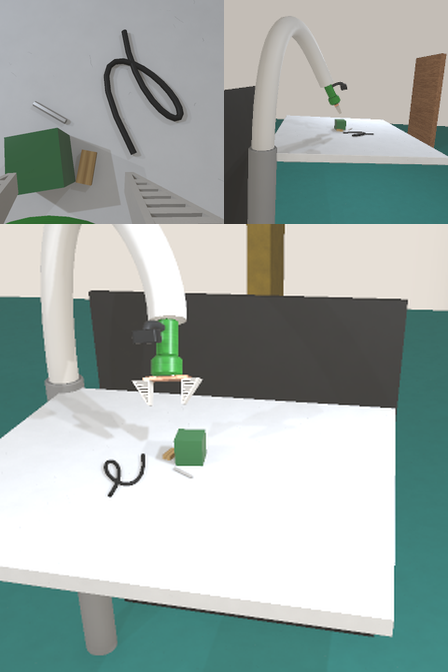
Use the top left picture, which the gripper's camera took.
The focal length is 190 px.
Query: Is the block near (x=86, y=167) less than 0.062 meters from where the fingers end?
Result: No.
